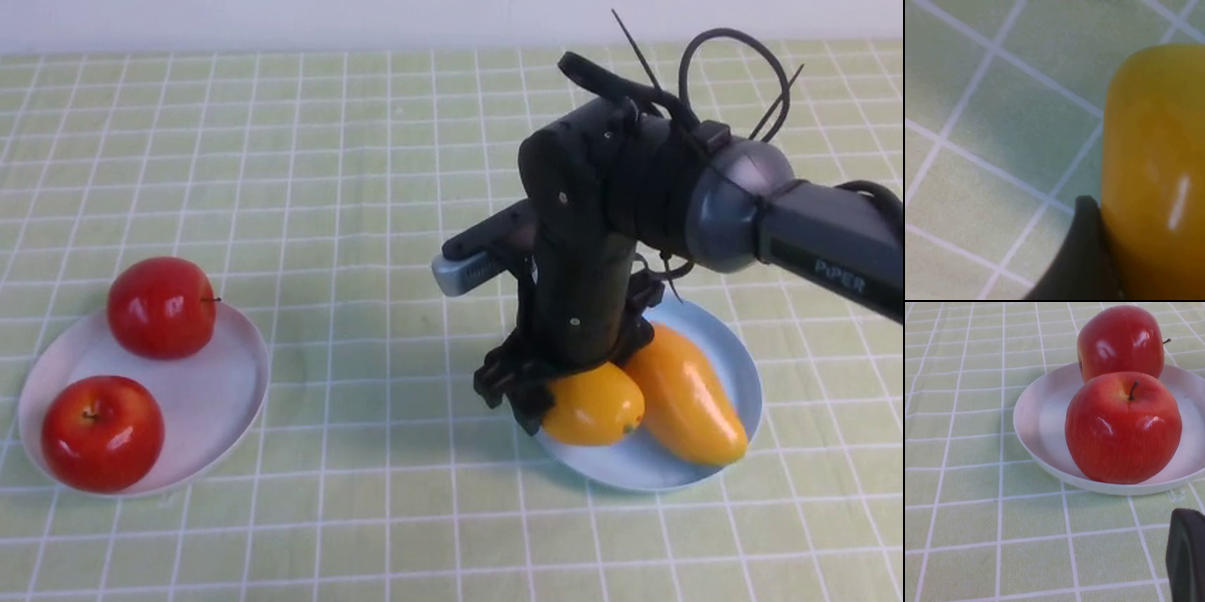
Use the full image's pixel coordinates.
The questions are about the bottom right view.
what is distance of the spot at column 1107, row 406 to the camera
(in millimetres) Approximately 245 mm
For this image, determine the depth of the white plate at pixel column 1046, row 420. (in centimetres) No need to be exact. Approximately 36 cm
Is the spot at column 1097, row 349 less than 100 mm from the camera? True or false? False
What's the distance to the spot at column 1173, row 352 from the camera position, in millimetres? Approximately 451 mm
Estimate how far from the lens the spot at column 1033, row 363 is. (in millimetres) Approximately 450 mm
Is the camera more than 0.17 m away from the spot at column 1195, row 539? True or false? False
